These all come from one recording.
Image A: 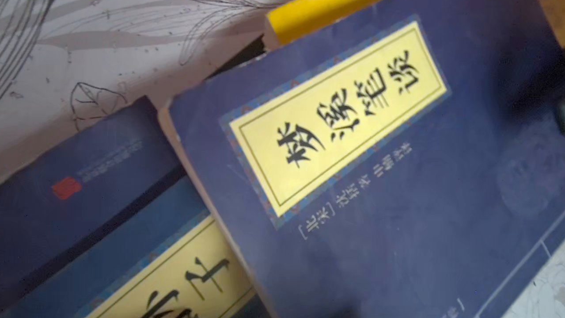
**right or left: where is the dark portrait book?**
right

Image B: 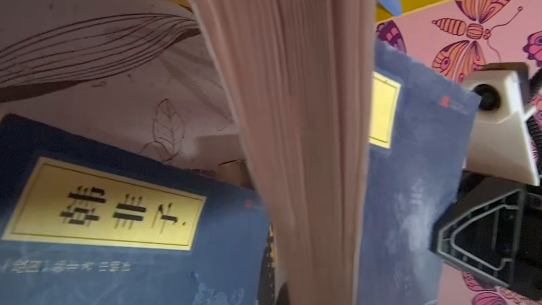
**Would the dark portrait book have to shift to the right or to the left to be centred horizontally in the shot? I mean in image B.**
right

